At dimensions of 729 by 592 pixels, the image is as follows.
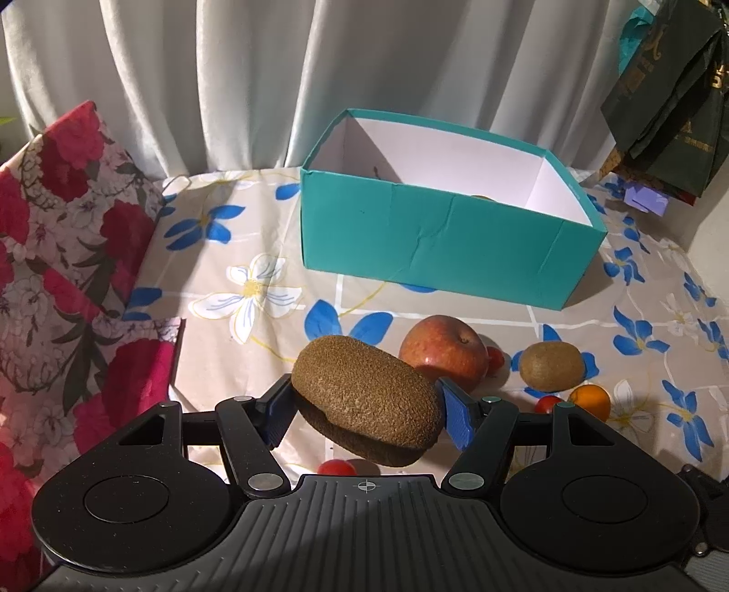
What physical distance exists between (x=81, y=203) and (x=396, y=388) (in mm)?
350

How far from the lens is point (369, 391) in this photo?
0.12m

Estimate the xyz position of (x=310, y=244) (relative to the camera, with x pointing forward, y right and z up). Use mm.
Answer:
(316, -50, 52)

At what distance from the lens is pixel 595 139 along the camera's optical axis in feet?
1.84

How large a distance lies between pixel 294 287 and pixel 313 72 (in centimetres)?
29.3

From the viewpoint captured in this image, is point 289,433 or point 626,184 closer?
point 289,433

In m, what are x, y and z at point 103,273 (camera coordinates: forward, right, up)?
(0.265, -0.259, 0.027)

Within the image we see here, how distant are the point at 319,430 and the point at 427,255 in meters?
0.21

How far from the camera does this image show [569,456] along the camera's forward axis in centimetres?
6.3

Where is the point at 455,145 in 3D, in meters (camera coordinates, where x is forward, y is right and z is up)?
(0.415, 0.123, 0.208)

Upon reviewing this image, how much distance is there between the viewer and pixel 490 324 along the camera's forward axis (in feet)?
1.02

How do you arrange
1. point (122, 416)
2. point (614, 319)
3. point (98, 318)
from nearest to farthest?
point (122, 416), point (98, 318), point (614, 319)

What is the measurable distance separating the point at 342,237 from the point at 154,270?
0.696ft

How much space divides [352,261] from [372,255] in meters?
0.02

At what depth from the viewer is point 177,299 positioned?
298 mm

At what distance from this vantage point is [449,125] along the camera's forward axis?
397 mm

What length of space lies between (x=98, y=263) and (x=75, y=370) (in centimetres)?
11.1

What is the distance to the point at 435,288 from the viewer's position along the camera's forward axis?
33.6 cm

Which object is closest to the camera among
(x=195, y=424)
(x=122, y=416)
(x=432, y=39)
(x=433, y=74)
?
(x=195, y=424)

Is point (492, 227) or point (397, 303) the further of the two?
point (397, 303)

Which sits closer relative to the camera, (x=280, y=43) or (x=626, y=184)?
(x=280, y=43)

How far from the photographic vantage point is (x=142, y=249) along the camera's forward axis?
0.33 metres

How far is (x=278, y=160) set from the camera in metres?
0.48
